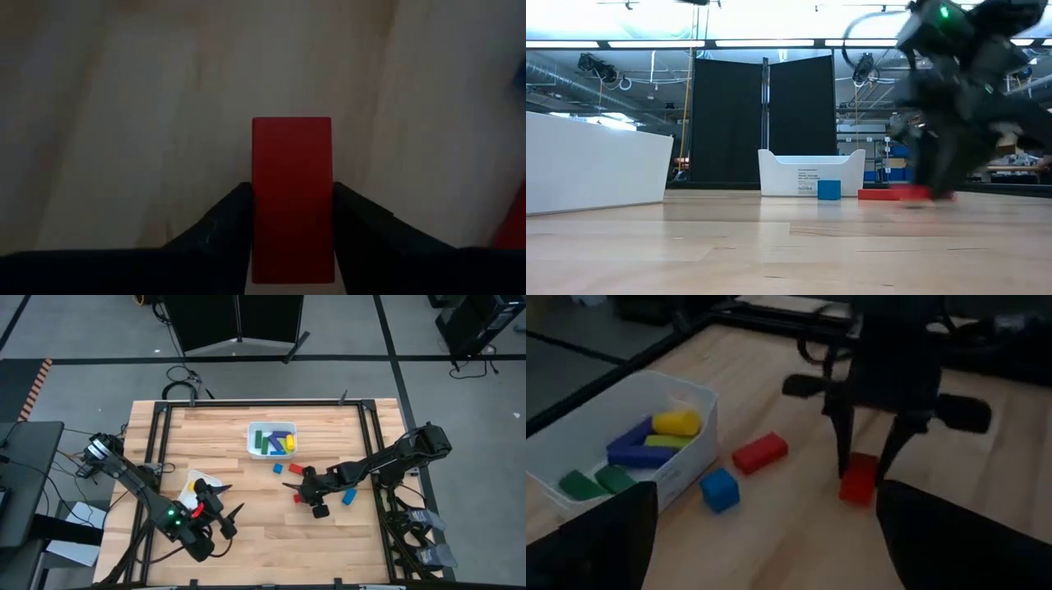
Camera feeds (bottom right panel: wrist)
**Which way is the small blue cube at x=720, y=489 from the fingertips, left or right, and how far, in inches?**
Left 1.1 inches

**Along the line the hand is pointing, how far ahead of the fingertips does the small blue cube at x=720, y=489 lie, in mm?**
247 millimeters

